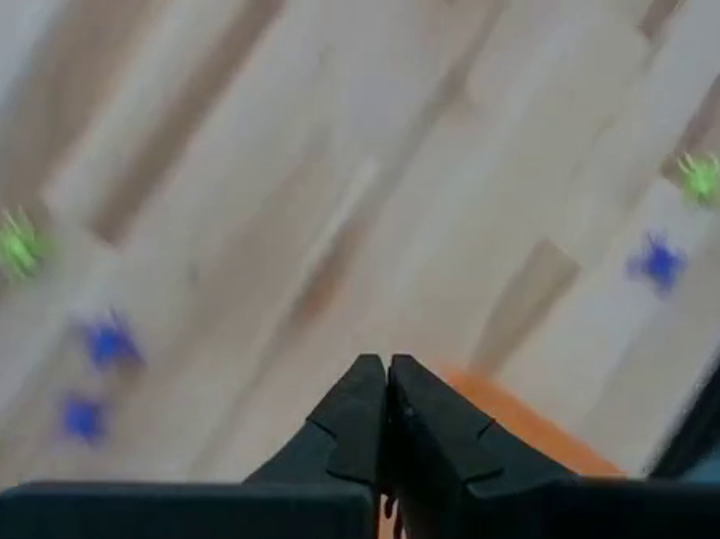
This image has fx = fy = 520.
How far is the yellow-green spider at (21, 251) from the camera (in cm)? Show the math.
Real span ~ 2.8 cm
Opposite edges: (0, 224), (37, 271)
Span in pixels = sqrt((37 - 0)**2 + (271 - 224)**2) = 60 px
Depth = focal length * real span / span in pixels = 520 * 2.8 / 60 = 24.3 cm
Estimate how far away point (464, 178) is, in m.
0.279
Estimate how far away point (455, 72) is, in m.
0.275
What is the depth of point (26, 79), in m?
0.248
